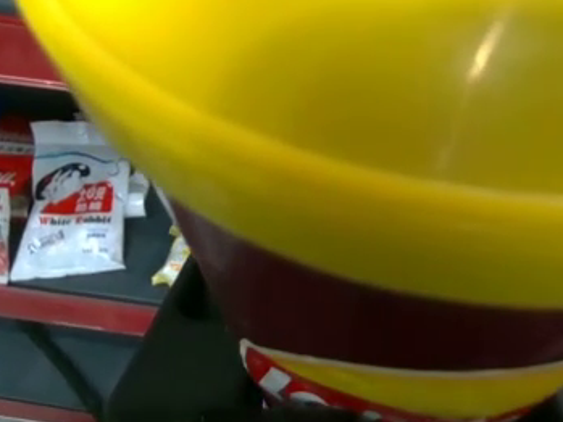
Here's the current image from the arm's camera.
Compute the depth of point (62, 244) in camera coordinates. Measure in m. Number only.
0.686
Estimate how far point (57, 313) lies from point (55, 163) in the physical scene. Measure in m. Number only.
0.194
please estimate depth for point (57, 313)
Measure in m. Number only.
0.699
How far into the scene is point (87, 157), counting from the camera (m)? Number only.
0.726
Please tell me the depth of point (97, 319) as seen from the camera. Measure in m. Number only.
0.692
